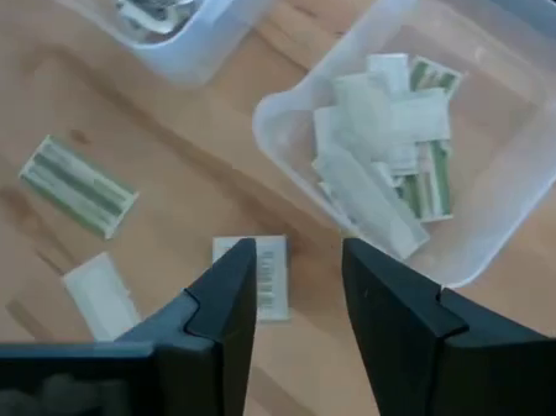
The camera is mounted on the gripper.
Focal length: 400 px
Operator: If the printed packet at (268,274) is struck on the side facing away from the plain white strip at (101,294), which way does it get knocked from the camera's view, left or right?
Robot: left
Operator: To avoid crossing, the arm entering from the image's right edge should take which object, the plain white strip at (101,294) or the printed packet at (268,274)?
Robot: the printed packet
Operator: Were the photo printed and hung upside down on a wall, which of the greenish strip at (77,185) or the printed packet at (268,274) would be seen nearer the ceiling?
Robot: the printed packet
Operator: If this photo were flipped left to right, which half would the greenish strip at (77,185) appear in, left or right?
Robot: right
